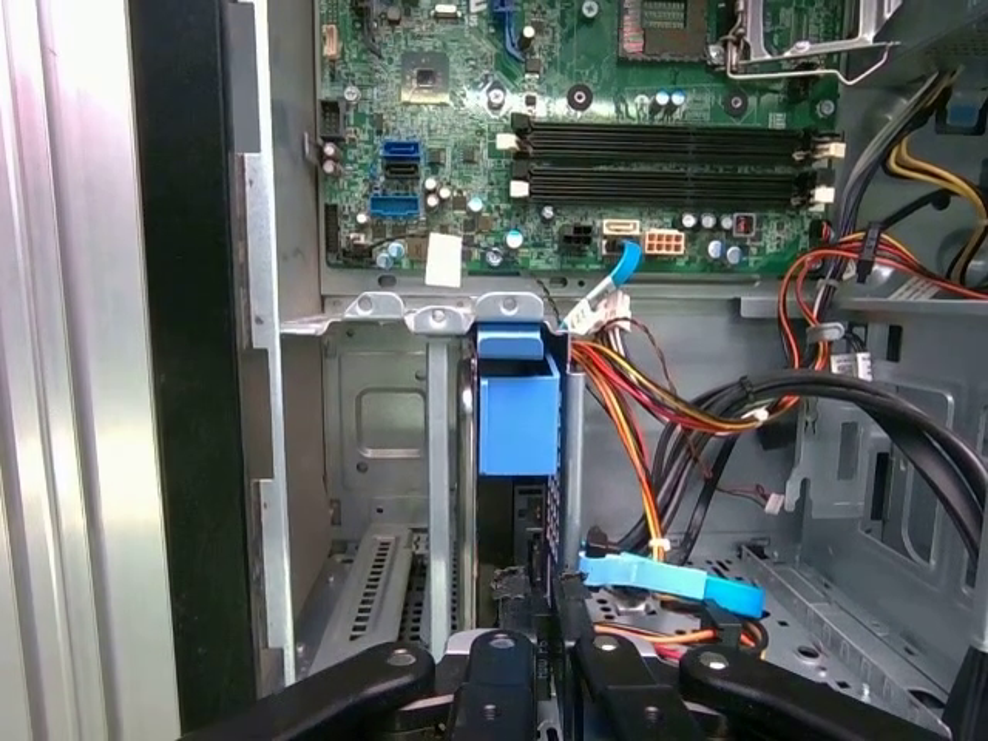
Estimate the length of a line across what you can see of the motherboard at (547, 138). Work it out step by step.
Actual span ≈ 23.9 cm
Edge pixels: (320, 138), (835, 138)
Span in the image = 835 − 320 = 515 px
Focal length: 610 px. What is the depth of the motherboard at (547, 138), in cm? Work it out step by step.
Depth = focal length × actual span ÷ span in the image = 610 × 23.9 ÷ 515 = 28.3 cm
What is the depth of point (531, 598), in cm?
16.0
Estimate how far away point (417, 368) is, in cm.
31.4
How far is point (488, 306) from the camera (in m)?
0.156
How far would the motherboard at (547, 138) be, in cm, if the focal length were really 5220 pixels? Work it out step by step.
Depth = focal length × actual span ÷ span in the image = 5220 × 23.9 ÷ 515 = 242.2 cm
